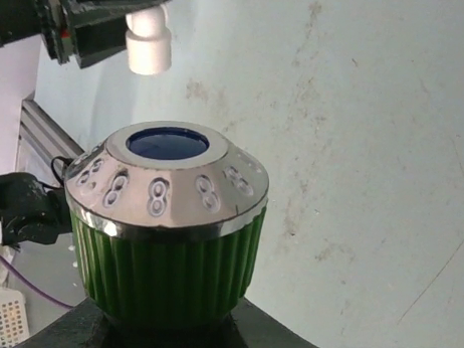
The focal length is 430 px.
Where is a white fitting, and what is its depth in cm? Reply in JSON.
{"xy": [148, 33], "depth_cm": 36.1}
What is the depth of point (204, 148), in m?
0.086
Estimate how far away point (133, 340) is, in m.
0.091
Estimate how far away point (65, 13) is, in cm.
30.5
